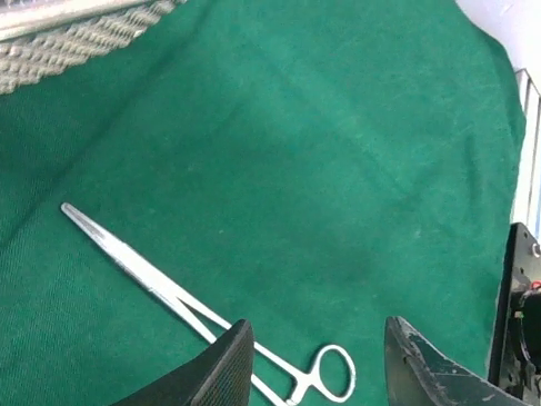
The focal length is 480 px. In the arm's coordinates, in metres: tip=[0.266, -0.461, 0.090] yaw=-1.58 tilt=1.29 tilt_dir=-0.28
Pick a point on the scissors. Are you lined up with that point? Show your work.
Scissors: at (142, 271)
Where the gripper would land, going straight down: (205, 352)
Offset right in the image ≈ -0.030 m
Offset up in the image ≈ 0.028 m
Image right, in the arm's axes = (cos(yaw), sin(yaw)) = (cos(-1.58), sin(-1.58)) = (-0.009, -1.000)
Image up, in the arm's axes = (-sin(yaw), cos(yaw)) = (1.000, -0.009)
Move = offset right × image right + offset up × image up = -0.030 × (-0.009, -1.000) + 0.028 × (1.000, -0.009) = (0.028, 0.030) m
New position = tip + move = (0.266, -0.461) + (0.028, 0.030) = (0.294, -0.431) m
Distance to move = √(0.028² + 0.030²) = 0.041 m
Lined up (within 0.02 m)? 0.041 ≥ 0.02, so no
